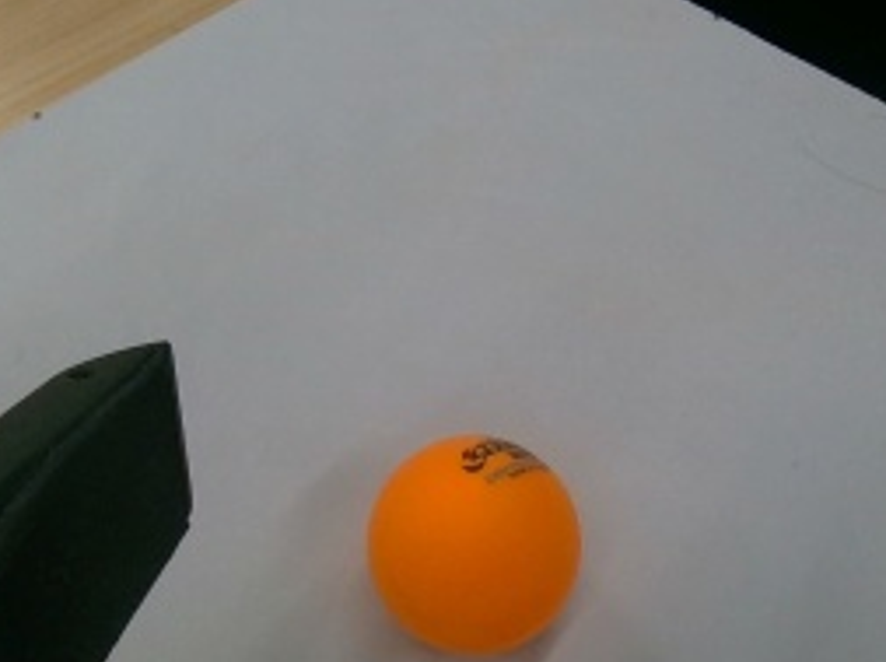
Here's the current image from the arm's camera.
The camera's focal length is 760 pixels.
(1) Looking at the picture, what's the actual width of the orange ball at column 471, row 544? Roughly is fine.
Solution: 0.04 m.
